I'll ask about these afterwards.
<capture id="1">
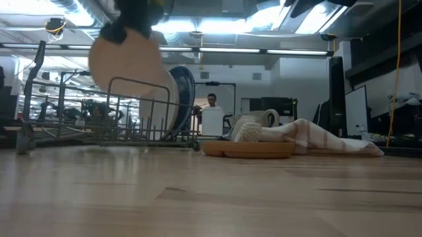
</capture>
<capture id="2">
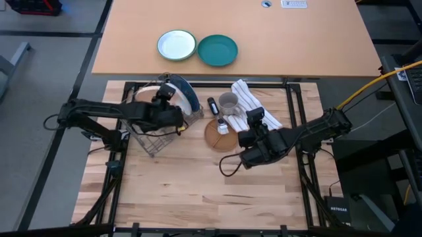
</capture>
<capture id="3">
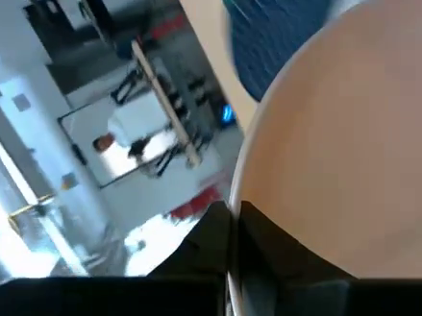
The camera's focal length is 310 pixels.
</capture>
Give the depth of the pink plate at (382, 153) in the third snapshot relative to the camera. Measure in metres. 0.12
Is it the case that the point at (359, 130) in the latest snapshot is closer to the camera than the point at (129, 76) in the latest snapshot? yes
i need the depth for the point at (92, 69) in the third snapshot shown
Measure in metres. 3.34
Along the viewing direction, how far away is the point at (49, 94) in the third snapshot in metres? 3.30
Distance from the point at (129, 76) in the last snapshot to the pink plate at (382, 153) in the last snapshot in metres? 3.32
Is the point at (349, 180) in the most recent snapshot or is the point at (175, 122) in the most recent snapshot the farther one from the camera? point at (175, 122) in the most recent snapshot
